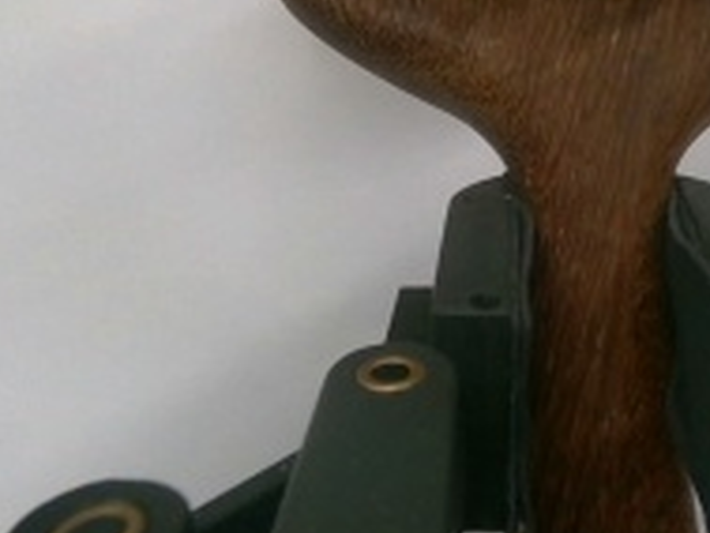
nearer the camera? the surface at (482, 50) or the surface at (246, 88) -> the surface at (482, 50)
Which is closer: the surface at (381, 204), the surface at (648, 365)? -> the surface at (648, 365)
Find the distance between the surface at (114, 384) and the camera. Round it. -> 8in
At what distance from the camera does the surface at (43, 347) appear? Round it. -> 8in
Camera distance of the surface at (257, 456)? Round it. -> 7in
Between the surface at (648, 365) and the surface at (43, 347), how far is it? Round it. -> 6in
